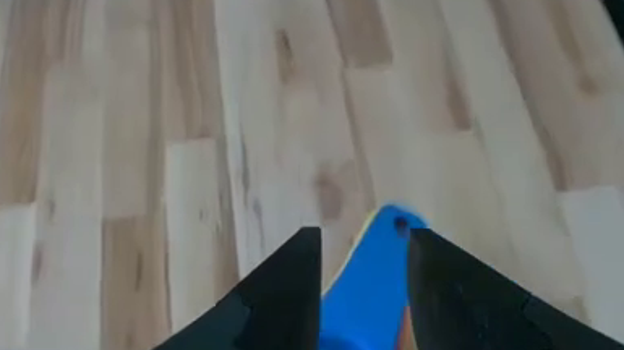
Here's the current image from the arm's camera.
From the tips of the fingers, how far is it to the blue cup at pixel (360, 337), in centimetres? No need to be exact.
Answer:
Roughly 16 centimetres.
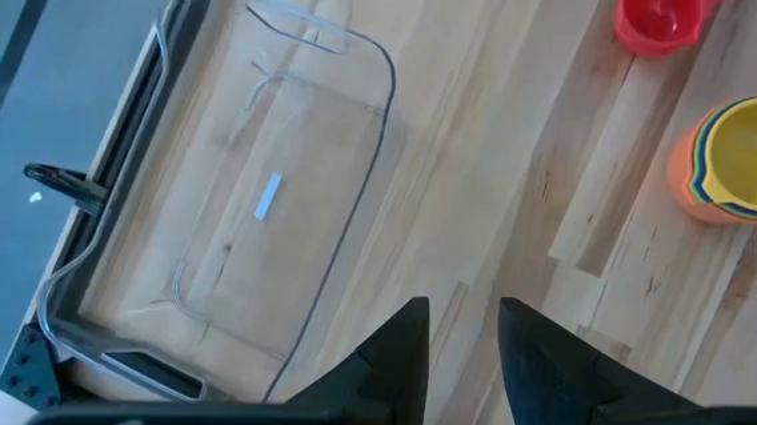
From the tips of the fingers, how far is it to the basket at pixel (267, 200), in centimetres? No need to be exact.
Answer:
Roughly 31 centimetres.
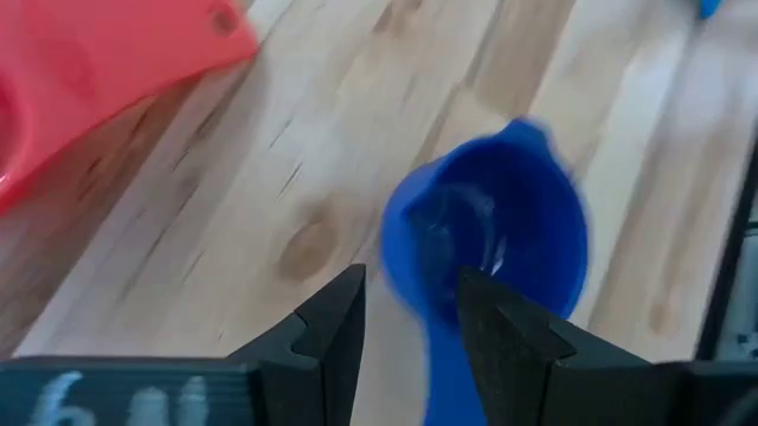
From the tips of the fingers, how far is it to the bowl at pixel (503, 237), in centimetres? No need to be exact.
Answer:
Roughly 7 centimetres.
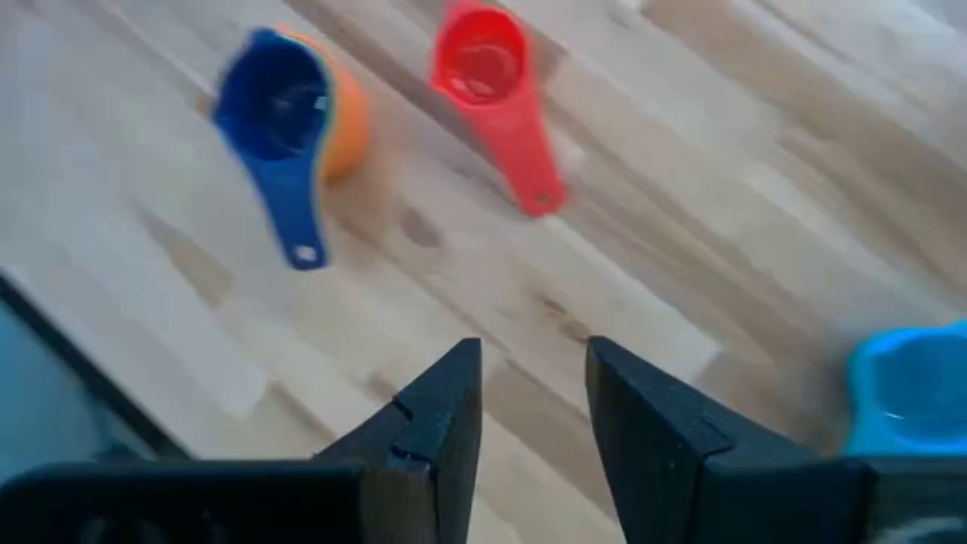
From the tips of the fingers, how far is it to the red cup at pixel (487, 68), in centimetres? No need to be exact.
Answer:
Roughly 26 centimetres.
